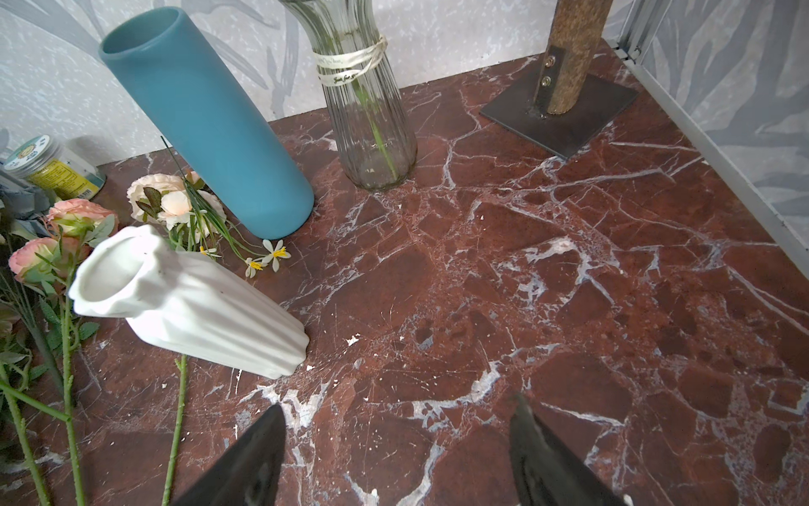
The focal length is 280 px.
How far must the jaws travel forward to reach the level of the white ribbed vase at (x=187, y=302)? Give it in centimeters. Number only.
7.9
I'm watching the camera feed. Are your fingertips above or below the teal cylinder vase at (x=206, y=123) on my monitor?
below
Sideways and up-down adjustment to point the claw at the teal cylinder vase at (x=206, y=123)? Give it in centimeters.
left 16.9, then up 7.3
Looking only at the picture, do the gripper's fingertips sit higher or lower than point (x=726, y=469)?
higher
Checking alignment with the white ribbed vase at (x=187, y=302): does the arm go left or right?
left
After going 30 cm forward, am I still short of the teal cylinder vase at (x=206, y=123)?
no
